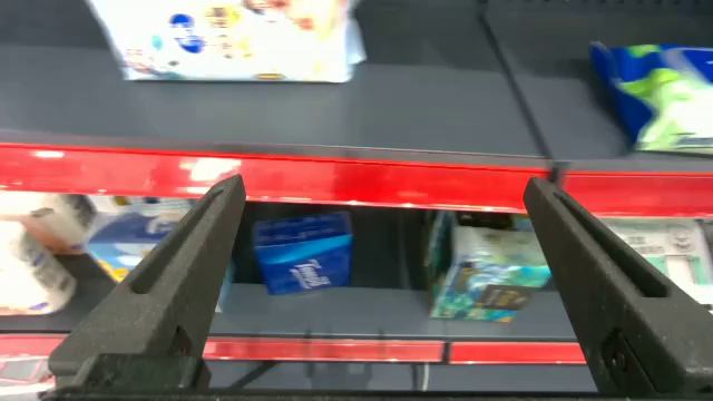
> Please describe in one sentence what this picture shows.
A robotic gripper with two dark fingers is positioned before grey store shelves with red front edges, which hold various packaged products.
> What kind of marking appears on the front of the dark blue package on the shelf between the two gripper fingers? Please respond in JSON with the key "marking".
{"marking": "white lettering"}
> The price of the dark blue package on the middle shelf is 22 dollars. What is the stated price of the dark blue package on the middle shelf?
22 dollars
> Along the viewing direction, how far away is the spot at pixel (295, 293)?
64.7 cm
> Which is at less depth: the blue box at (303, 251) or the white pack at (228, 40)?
the white pack
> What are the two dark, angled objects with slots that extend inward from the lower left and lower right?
Gripper fingers
